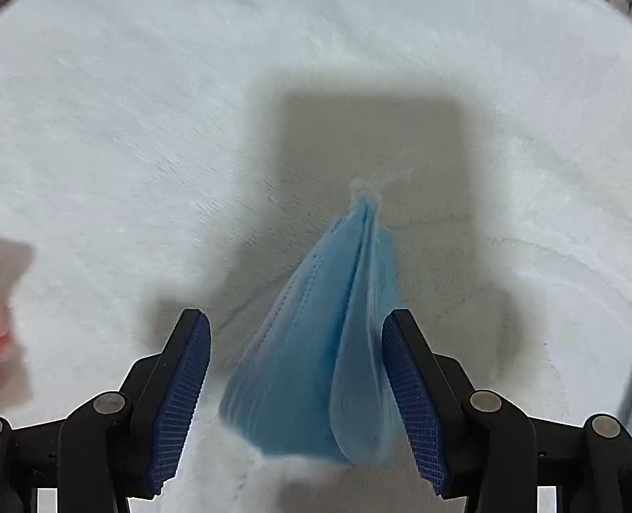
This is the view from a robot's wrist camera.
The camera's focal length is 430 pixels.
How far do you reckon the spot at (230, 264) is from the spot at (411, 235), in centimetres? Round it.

7

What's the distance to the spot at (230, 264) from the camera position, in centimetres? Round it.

16

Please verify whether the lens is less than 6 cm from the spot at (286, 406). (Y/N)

N

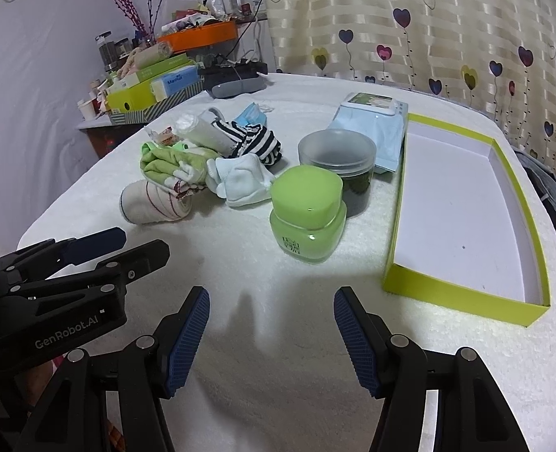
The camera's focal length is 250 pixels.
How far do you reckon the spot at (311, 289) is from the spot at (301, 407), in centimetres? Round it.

9

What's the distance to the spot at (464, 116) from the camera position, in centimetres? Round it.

38

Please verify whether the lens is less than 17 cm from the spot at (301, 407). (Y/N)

Y

